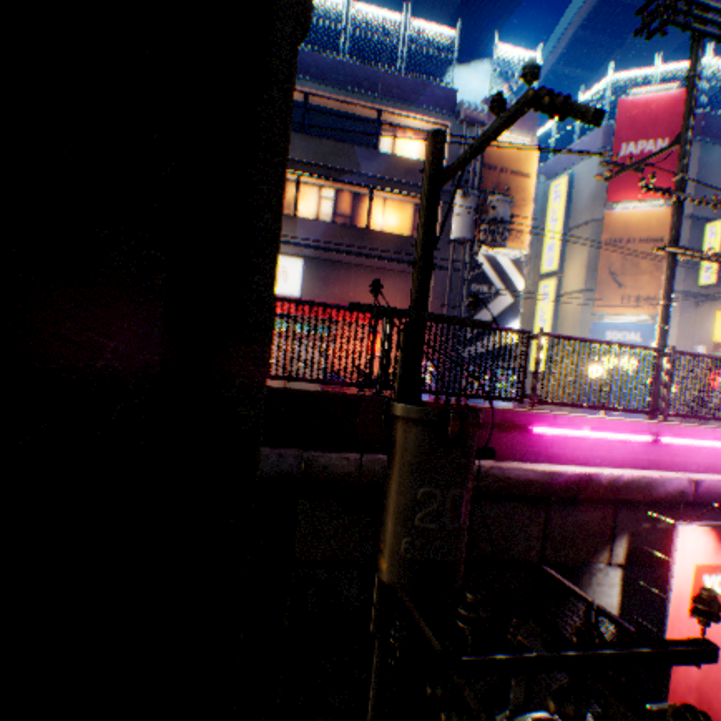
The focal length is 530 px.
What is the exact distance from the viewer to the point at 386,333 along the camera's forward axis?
770cm

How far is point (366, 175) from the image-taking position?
68.4 feet

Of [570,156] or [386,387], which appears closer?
[386,387]

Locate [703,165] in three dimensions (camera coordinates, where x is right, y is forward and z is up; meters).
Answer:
(13.68, 20.78, 7.69)

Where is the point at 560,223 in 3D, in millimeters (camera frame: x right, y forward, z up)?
(9378, 24553, 6284)

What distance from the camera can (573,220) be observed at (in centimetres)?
2404

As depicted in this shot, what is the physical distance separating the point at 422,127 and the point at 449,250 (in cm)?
513

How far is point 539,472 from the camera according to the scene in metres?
7.29

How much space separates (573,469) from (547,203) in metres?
21.5

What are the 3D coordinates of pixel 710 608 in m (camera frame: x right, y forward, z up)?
(1.71, 2.41, -1.21)

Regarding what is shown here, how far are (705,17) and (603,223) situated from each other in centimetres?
1351

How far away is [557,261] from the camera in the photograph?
80.2 ft

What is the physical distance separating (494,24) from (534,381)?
38563mm

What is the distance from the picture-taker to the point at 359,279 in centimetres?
2110

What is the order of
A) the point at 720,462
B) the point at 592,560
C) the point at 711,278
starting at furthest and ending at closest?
the point at 711,278 → the point at 720,462 → the point at 592,560

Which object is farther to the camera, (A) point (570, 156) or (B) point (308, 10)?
(A) point (570, 156)

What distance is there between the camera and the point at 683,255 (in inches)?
384

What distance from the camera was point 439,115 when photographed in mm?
21428

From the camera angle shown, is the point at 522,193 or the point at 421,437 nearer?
the point at 421,437

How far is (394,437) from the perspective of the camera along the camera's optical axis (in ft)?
15.4

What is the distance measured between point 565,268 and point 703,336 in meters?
6.48

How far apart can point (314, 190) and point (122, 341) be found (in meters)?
18.8

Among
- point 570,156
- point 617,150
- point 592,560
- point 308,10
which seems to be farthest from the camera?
point 570,156
